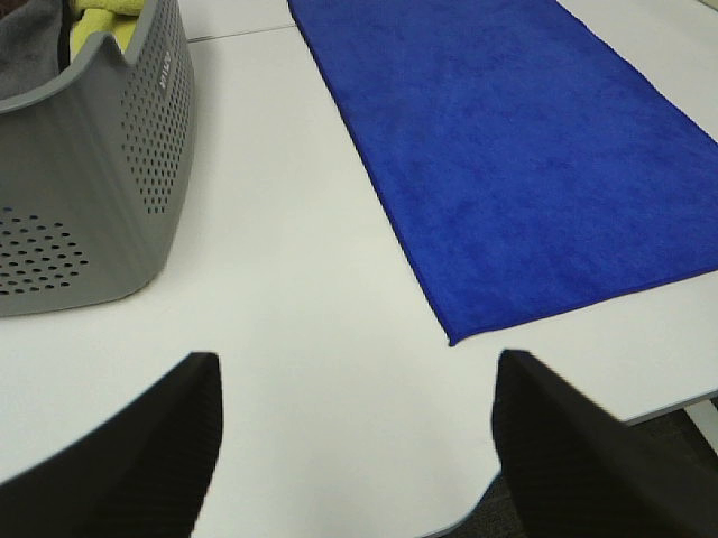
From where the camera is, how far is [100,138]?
346 millimetres

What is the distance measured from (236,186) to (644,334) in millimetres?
368

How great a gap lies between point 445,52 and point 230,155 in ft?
0.944

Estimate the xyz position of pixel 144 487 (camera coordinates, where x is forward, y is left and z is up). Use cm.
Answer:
(8.0, 3.0, -3.5)

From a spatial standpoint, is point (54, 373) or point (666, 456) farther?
point (54, 373)

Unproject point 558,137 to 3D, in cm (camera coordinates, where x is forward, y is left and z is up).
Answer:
(55.8, -20.1, 10.8)

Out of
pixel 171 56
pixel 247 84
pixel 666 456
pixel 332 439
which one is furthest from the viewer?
pixel 247 84

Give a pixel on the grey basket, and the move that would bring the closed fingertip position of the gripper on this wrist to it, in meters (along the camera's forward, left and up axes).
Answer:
(91, 213), offset (0.247, 0.175, 0.052)

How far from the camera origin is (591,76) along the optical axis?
0.620 meters

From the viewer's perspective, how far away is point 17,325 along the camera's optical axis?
43.3cm

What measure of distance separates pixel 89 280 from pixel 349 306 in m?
0.196

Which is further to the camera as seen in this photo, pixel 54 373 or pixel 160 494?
pixel 54 373

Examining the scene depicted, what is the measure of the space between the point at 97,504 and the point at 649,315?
1.459 ft

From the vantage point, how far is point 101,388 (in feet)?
1.308

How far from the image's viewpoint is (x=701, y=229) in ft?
1.575

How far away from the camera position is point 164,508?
0.290ft

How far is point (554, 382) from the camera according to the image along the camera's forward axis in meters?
0.101

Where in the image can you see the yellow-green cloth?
(100,24)

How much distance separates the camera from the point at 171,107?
0.483m
